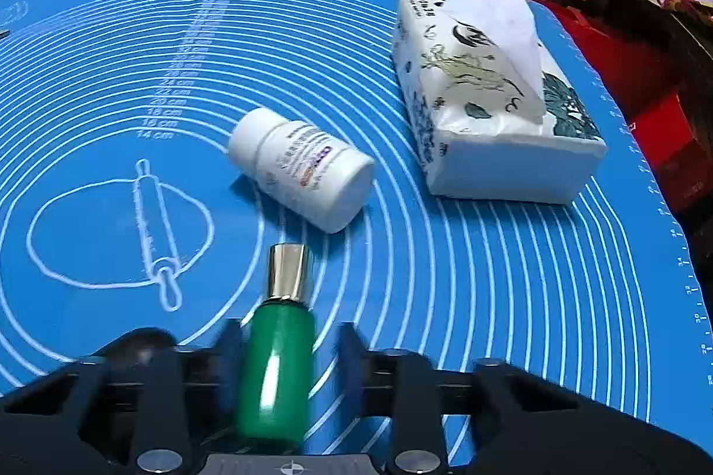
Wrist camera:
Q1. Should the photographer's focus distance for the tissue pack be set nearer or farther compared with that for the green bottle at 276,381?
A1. farther

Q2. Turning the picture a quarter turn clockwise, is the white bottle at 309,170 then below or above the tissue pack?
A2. above

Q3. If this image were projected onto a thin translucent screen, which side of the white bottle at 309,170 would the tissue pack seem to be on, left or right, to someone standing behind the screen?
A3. left

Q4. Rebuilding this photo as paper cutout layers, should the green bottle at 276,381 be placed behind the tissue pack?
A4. no

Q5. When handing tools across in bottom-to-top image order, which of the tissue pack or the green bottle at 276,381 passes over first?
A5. the green bottle

